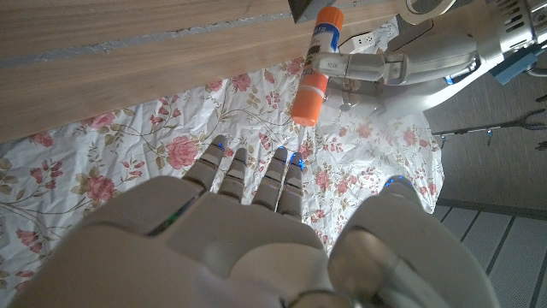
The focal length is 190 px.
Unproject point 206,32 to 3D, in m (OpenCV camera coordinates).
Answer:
(-0.119, -0.199, 0.322)

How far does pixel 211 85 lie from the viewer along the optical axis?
0.564 metres

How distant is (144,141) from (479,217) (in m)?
2.425

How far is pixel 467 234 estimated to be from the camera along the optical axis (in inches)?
61.13

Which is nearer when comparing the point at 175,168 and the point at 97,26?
the point at 97,26

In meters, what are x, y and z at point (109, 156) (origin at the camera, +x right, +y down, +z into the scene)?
(-0.403, -0.008, 0.462)

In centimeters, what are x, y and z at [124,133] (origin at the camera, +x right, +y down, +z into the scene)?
(-37.8, -6.3, 47.4)

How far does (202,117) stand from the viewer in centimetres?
55.5

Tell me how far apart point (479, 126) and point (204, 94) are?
6.426 ft

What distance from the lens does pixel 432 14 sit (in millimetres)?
407

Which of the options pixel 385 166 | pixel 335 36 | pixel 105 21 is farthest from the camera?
pixel 385 166

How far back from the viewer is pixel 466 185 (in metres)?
1.712

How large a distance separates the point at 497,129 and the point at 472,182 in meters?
0.491

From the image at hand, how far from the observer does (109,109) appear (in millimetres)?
441

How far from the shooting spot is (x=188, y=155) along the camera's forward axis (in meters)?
0.535

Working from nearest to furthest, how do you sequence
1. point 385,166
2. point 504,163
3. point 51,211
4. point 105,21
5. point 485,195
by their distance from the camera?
point 105,21 → point 51,211 → point 385,166 → point 504,163 → point 485,195

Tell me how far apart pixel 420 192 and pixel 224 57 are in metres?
1.032

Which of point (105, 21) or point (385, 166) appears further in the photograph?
point (385, 166)

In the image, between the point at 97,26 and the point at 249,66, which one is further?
the point at 249,66

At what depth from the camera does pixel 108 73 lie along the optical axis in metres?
0.311

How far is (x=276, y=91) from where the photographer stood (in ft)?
2.115

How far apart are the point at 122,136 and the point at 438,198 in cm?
255.9

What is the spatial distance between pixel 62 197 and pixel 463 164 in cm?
242.0
